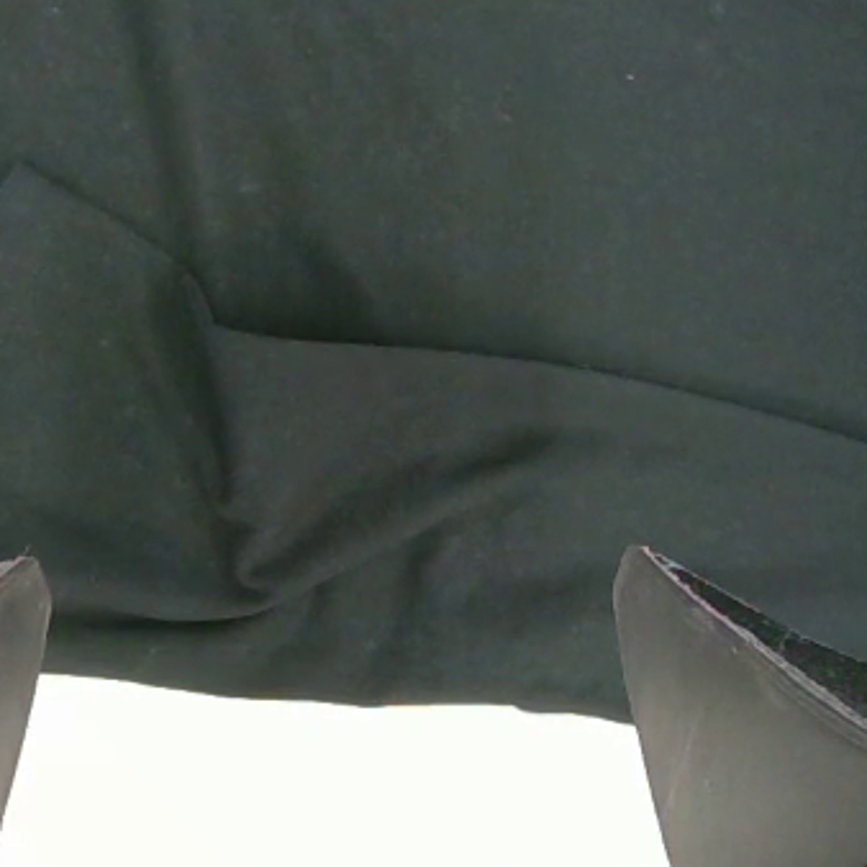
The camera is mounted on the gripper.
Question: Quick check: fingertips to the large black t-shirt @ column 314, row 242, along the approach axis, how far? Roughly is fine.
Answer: About 17 cm

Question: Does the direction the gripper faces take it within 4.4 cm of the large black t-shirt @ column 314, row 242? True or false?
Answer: False

